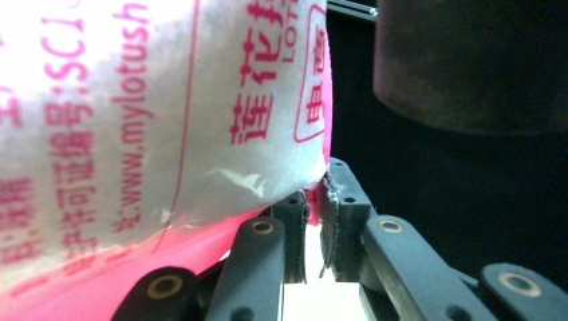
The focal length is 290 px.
[request] Find out if the spot at pixel <260, 242> is farther than 9 cm from the camera
True or false?
[reply] False.
[request] From where the camera stands, is the spot at pixel <354, 264> or the spot at pixel <47, 18> closer?
[reply] The spot at pixel <47, 18>.
[request] In this image, which is closer: the spot at pixel <540, 304> or the spot at pixel <348, 186>?
[reply] The spot at pixel <540, 304>.
[request] From where this photo was taken, how far away is the spot at pixel <51, 80>?
[reply] About 4.3 cm.
[request] How far does the spot at pixel <281, 207> lie from the point of view of this shot?
[reply] About 8.4 cm.
[request] How far is the spot at pixel <354, 264> from the spot at pixel <540, 304>?
[reply] About 4.2 cm.
[request] If I drew a straight line from the spot at pixel <51, 80> to the spot at pixel <260, 242>, how long would it be?
[reply] About 4.9 cm.
